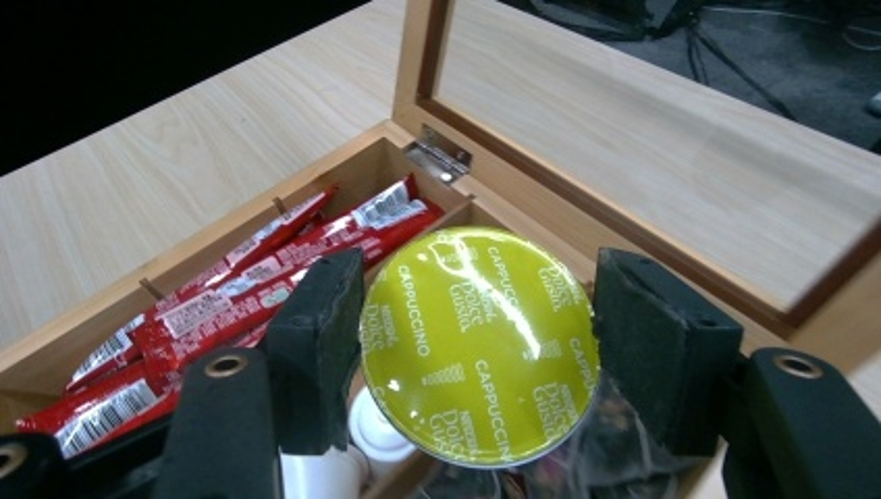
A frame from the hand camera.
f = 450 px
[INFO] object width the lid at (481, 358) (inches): 1.8
